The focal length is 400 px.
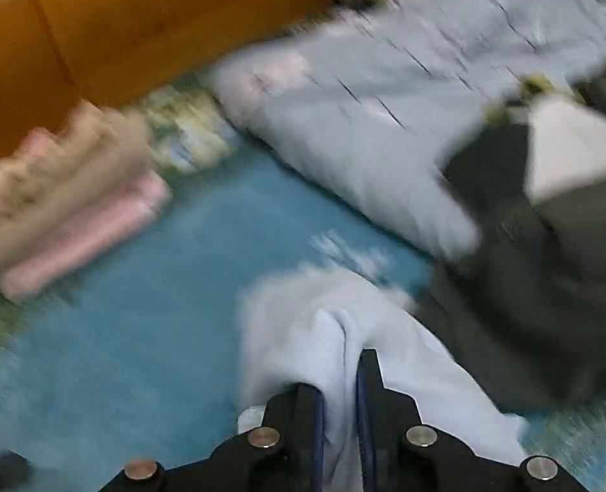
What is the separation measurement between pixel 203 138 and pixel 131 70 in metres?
0.40

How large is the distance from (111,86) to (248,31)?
407 millimetres

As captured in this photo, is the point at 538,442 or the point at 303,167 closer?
the point at 538,442

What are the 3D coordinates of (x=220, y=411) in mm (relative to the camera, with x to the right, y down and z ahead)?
(-73, 141, 312)

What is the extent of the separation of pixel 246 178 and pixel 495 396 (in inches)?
16.59

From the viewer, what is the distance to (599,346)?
0.642ft

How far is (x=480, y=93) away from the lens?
19.78 inches

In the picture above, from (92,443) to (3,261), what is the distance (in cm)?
30.5

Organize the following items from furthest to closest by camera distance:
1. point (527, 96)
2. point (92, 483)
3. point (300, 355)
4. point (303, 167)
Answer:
1. point (303, 167)
2. point (527, 96)
3. point (92, 483)
4. point (300, 355)

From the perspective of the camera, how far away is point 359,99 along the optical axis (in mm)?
506

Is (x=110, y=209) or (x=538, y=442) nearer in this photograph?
(x=538, y=442)

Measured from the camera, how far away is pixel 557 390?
0.742 feet

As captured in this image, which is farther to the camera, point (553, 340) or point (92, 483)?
point (92, 483)

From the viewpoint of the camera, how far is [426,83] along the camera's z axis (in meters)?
0.53

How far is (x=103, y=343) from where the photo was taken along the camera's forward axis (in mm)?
388

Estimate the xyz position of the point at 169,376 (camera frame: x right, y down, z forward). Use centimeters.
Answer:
(-13.0, 12.3, 34.7)

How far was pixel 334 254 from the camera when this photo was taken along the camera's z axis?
413 millimetres

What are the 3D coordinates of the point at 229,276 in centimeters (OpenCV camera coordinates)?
(-8.0, 3.2, 42.1)

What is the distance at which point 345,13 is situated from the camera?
1028 mm

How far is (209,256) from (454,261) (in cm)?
27.4

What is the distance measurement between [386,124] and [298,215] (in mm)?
158

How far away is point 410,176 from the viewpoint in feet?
1.30

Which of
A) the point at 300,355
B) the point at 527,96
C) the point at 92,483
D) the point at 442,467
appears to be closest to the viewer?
the point at 442,467
